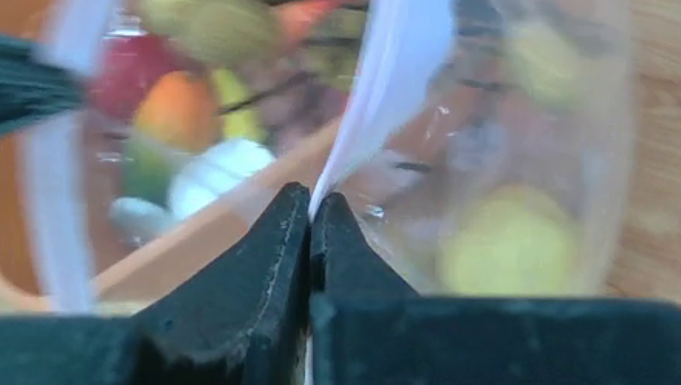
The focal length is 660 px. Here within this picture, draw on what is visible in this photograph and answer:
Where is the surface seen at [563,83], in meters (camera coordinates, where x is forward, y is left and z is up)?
(0.235, -0.080, 0.039)

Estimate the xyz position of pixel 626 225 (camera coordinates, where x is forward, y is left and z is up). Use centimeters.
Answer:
(37.8, -16.2, -1.8)

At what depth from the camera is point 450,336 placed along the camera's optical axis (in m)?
0.034

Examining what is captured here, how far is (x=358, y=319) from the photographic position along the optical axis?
0.114 feet

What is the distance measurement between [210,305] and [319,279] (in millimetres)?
20

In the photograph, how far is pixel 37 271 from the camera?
1.254ft

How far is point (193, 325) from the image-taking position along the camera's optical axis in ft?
0.254

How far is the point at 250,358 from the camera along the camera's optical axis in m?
0.065

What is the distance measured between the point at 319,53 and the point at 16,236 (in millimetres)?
235

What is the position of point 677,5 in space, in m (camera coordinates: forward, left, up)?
(0.390, -0.205, 0.114)

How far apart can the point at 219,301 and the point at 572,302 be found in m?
0.058

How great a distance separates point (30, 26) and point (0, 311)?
10.83 inches

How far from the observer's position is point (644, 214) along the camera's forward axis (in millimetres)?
375

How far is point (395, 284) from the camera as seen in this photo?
0.305 feet

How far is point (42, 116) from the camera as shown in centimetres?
19.5

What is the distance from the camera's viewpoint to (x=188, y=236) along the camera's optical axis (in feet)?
0.725
